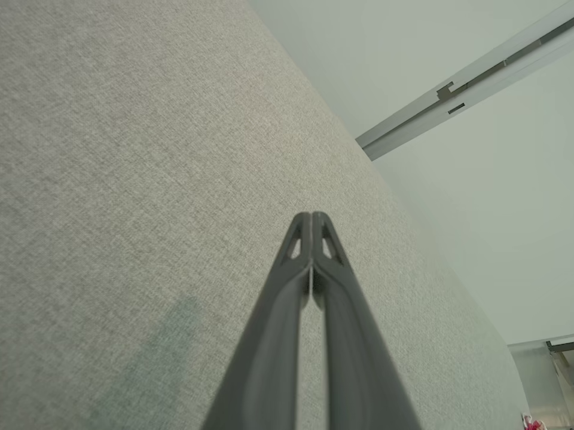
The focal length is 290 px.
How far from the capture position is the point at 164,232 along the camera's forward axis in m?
0.155

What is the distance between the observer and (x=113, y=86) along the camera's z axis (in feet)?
0.542

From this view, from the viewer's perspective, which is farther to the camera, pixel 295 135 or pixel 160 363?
pixel 295 135

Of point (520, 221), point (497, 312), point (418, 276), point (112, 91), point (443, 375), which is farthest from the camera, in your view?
point (497, 312)

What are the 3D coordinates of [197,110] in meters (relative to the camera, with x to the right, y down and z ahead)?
(-0.062, -0.073, 0.201)

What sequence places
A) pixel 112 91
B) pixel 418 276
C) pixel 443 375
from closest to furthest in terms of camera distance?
1. pixel 112 91
2. pixel 443 375
3. pixel 418 276

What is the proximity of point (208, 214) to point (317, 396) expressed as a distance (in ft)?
0.433

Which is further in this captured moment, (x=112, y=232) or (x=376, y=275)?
(x=376, y=275)

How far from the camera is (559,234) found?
0.709 meters

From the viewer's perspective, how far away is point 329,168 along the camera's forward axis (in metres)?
0.300

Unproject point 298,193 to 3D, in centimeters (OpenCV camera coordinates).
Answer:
(1.0, -1.8, 24.2)

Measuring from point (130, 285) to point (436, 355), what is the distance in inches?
11.89

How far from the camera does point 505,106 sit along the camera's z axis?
1.880 feet

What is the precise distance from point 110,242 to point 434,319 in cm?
33.7

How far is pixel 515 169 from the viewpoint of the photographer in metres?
0.644

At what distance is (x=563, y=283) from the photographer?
0.805 metres

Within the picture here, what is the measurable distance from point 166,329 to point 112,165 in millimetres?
86

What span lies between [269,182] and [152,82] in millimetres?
101

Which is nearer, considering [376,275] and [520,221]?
[376,275]

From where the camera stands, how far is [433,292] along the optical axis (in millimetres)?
361

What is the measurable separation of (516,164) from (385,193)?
475 millimetres

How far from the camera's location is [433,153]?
68.0cm

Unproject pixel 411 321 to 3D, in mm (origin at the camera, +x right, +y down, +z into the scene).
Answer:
(125, 107, 289)
